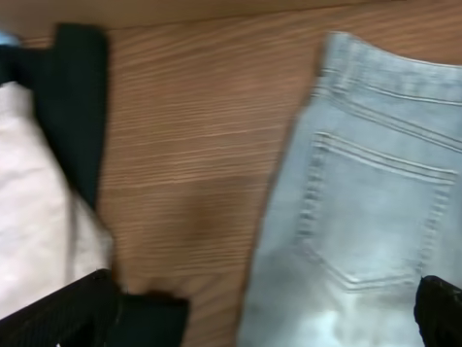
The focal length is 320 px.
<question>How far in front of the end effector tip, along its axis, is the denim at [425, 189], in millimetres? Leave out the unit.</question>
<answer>196</answer>
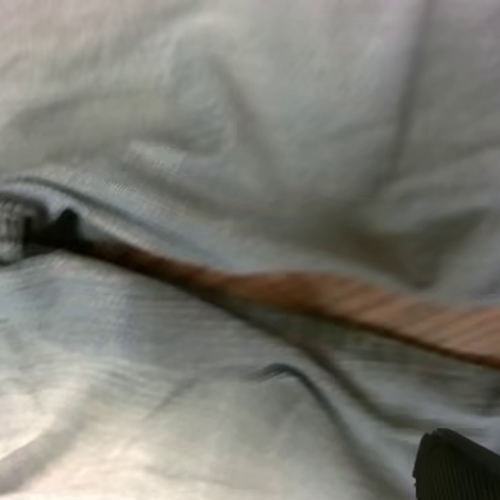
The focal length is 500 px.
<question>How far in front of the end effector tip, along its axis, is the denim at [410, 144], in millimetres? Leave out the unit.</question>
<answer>104</answer>
